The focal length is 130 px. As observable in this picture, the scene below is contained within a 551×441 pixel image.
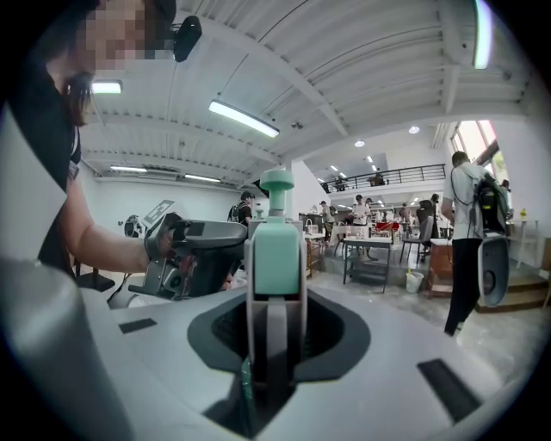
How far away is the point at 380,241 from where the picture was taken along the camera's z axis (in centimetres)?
159.9

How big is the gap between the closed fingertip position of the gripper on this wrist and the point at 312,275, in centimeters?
271.9

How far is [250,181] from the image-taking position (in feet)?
15.440

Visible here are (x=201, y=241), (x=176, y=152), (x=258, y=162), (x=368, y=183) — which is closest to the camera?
(x=201, y=241)

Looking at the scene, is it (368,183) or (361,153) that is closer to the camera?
(361,153)

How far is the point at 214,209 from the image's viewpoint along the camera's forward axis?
16.566ft

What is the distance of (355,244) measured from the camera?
71.61 inches

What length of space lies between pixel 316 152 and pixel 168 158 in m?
4.058

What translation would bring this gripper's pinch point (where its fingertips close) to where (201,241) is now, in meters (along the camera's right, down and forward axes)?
(-0.086, -0.027, 0.037)

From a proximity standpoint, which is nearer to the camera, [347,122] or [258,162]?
[347,122]

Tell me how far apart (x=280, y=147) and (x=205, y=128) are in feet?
5.880

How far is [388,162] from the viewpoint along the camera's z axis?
5216 millimetres

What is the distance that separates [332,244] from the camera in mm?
2774

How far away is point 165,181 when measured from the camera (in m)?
3.736

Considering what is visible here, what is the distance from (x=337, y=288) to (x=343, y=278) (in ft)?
1.326

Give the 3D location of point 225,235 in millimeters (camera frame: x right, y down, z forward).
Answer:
(-60, 18, 144)

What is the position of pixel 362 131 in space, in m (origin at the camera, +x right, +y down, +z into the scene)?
(1.588, -1.655, 1.881)

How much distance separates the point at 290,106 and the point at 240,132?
1176mm

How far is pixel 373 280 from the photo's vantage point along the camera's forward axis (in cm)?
178.9

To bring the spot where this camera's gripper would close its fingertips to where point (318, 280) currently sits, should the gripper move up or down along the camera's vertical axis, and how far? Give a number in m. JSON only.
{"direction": "down", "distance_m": 1.068}

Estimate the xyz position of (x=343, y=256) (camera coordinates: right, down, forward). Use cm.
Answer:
(141.7, 76.8, 254.7)

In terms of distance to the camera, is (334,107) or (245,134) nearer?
(334,107)

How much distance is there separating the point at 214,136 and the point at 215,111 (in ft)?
3.427

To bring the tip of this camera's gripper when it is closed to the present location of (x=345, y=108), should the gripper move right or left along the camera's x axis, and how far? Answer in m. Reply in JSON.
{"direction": "right", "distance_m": 1.157}

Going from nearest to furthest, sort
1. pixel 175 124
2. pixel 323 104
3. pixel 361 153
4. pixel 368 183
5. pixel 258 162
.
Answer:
pixel 323 104
pixel 175 124
pixel 258 162
pixel 361 153
pixel 368 183

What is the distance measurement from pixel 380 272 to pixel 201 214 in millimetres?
5761

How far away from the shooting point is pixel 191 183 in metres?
4.416
